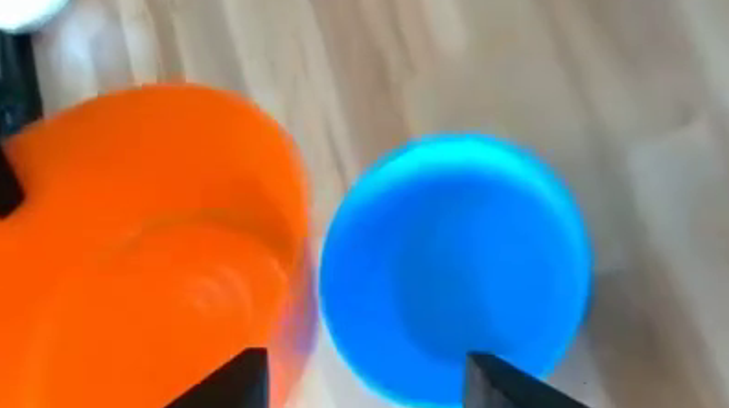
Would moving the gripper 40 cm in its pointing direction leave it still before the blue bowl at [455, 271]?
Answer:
no
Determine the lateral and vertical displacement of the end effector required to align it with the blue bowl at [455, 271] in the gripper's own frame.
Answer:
Move the gripper 2.1 in right and 1.5 in down.
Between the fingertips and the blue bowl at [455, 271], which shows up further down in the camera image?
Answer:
The fingertips are further down in the camera image.
